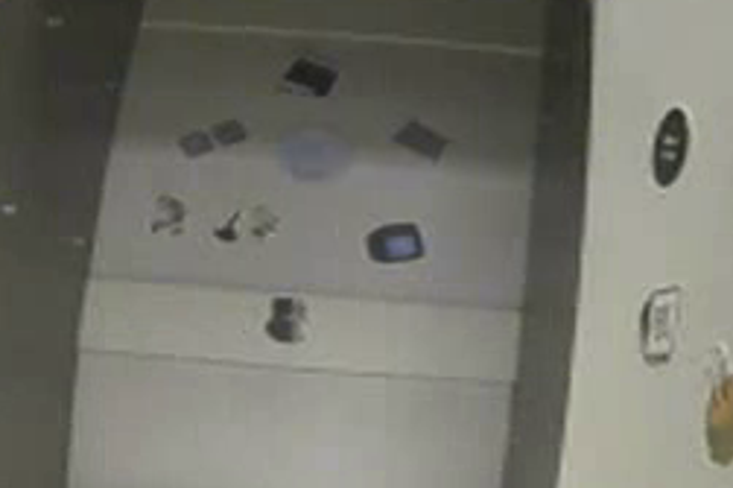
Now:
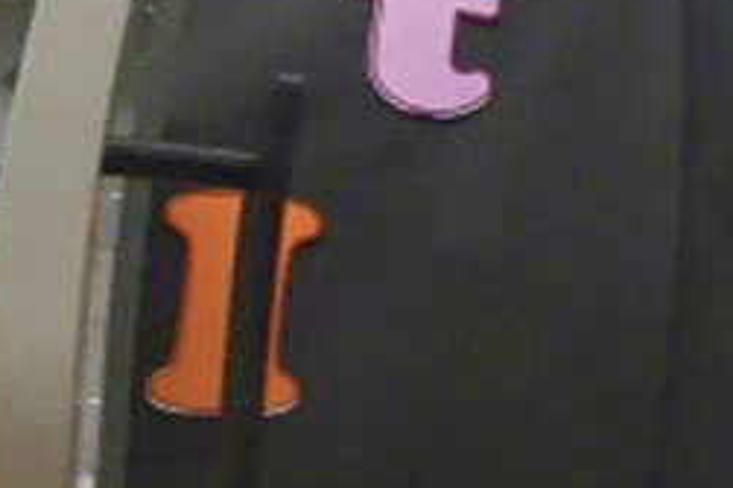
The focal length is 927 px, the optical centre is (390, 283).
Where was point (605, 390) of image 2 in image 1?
out of view
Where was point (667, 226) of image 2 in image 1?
out of view
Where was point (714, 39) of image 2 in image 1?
out of view
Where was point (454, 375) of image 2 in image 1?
out of view
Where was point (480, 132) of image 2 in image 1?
out of view
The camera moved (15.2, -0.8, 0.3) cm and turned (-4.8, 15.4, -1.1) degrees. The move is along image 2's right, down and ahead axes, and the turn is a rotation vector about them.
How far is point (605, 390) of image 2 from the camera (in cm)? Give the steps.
Same point in image 1: out of view, so can't triangulate
Estimated depth ≈ 120.3 cm
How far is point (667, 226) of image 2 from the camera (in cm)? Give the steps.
Same point in image 1: out of view, so can't triangulate
Estimated depth ≈ 124.0 cm
